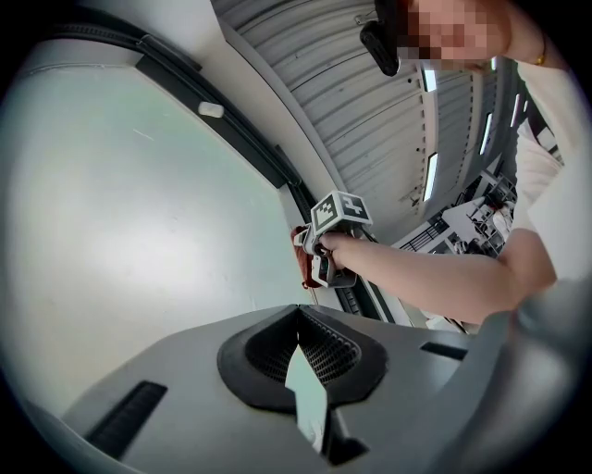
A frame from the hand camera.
Let me know the depth of the surface at (190,175).
(A) 13.1 centimetres
(B) 19.9 centimetres
B
Let me know the depth of the surface at (338,257).
(A) 23.4 centimetres
(B) 39.9 centimetres
A
Let me know the depth of the cloth at (301,258).
(A) 92.8 centimetres
(B) 33.3 centimetres
(C) 55.6 centimetres
B
Let me know the depth of the surface at (243,191).
(A) 15.0 centimetres
(B) 22.6 centimetres
(C) 51.4 centimetres
(D) 34.1 centimetres
D
